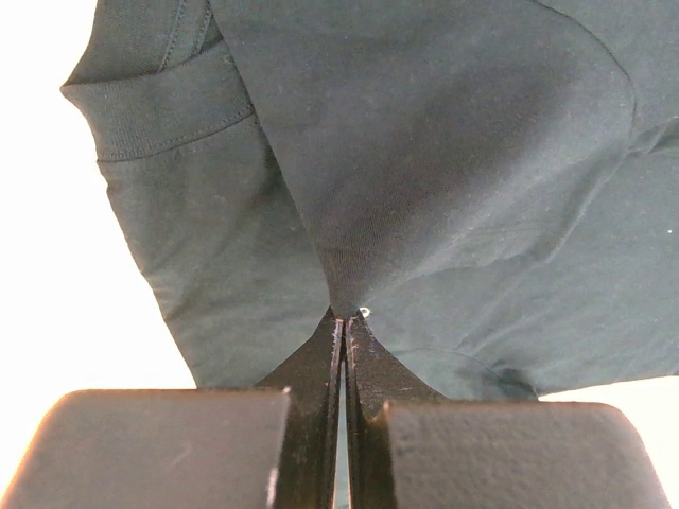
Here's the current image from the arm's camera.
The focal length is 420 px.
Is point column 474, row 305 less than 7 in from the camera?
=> Nope
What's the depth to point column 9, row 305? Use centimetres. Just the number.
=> 17.2
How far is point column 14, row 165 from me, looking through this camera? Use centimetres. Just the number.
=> 15.0
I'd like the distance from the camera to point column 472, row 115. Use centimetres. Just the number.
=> 18.0
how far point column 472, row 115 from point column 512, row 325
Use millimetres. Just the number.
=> 149
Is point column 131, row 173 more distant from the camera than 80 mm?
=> Yep
